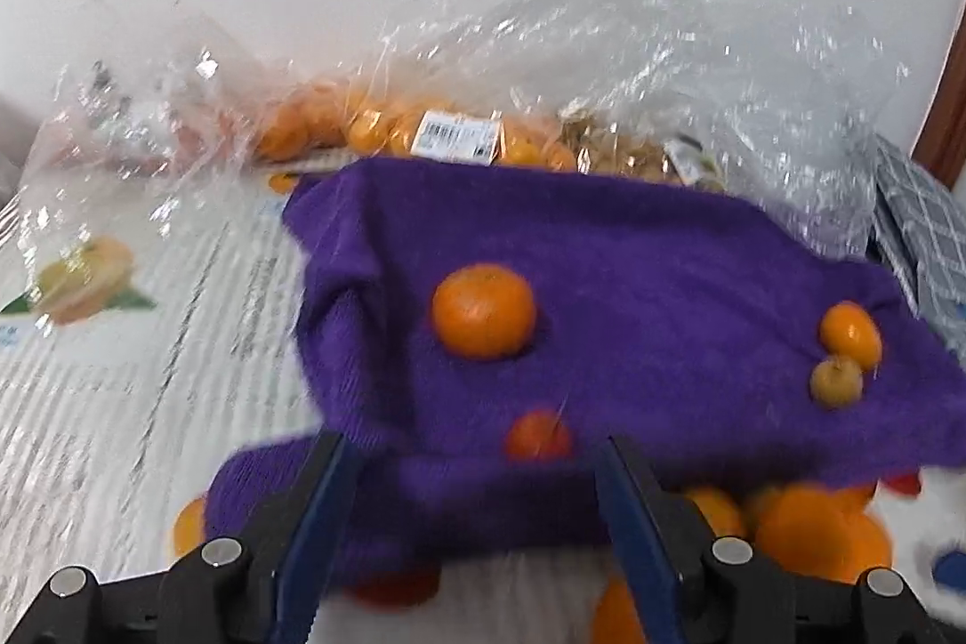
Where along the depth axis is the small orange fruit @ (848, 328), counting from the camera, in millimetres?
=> 252 mm
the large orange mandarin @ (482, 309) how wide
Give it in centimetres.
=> 4.2 cm
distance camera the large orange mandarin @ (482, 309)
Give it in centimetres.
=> 20.9 cm
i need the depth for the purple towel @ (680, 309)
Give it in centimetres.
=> 27.8 cm
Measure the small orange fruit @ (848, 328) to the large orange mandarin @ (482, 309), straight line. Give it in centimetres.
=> 20.9 cm
